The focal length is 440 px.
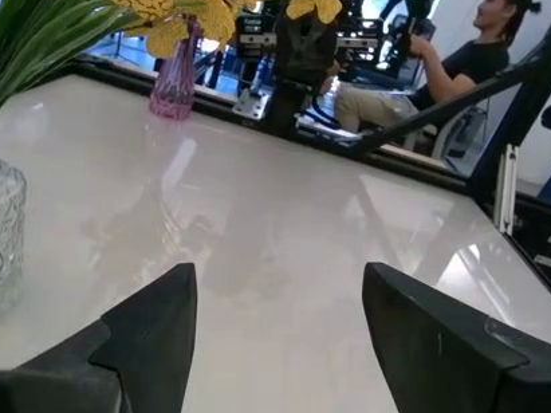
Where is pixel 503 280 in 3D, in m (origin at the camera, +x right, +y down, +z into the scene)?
(0.268, 0.088, 0.534)

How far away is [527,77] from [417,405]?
744mm

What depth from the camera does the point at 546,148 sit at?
10.248 feet

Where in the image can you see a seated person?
(472, 56)

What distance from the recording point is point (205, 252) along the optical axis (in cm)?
38.7

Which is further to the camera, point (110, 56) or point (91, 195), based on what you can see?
point (110, 56)

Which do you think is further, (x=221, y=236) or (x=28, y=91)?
(x=28, y=91)

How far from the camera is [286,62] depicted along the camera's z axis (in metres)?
0.538

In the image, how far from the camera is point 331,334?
34.7cm

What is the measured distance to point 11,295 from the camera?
266 millimetres

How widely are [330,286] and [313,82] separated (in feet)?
1.301

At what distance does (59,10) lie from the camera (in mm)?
177

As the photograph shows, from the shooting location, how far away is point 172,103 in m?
0.652

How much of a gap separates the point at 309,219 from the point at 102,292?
0.879ft

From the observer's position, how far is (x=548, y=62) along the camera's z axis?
26.67 inches

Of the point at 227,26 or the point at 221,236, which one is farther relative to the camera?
the point at 221,236

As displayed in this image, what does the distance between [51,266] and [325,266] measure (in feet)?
0.813

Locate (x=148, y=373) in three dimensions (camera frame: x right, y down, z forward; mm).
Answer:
(-20, 26, 67)
